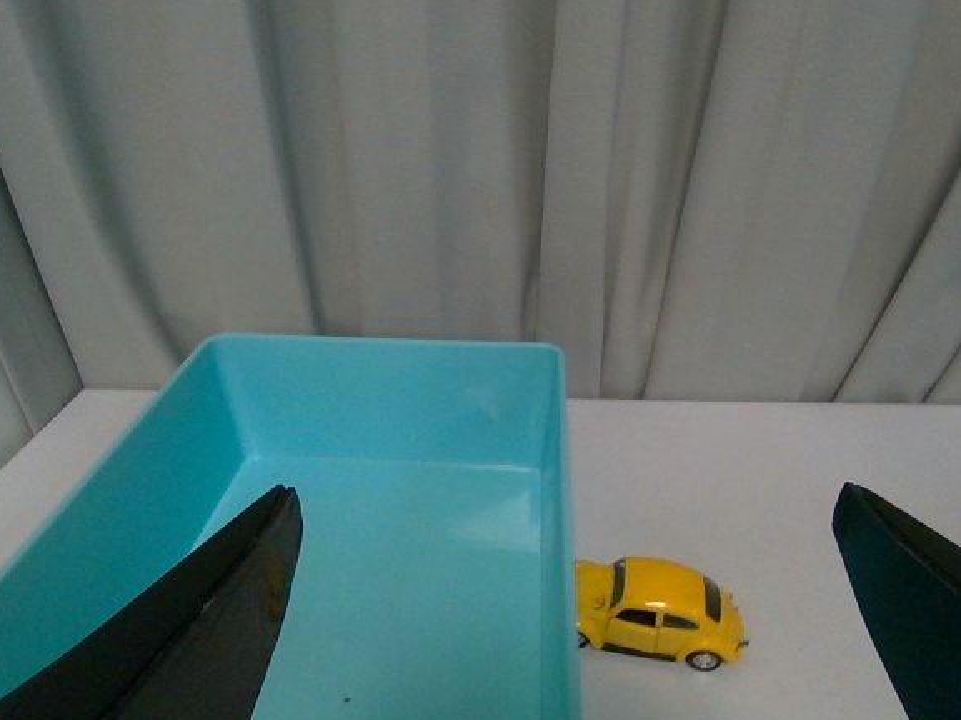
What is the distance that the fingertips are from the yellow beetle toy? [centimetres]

27.2

